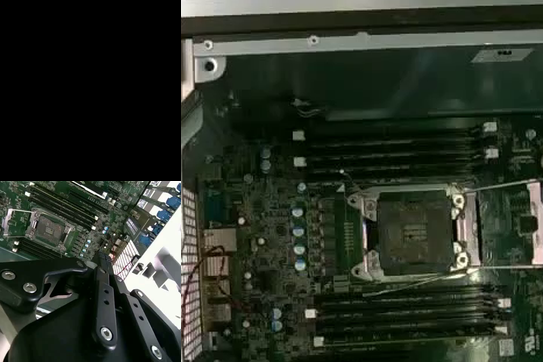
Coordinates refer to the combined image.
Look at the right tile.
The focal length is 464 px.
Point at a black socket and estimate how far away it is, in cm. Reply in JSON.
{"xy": [410, 231], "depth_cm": 36.3}
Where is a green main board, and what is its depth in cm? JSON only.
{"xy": [285, 310], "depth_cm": 36.1}
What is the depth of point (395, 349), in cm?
36.1
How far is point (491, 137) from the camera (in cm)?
35.1
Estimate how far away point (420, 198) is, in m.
0.36
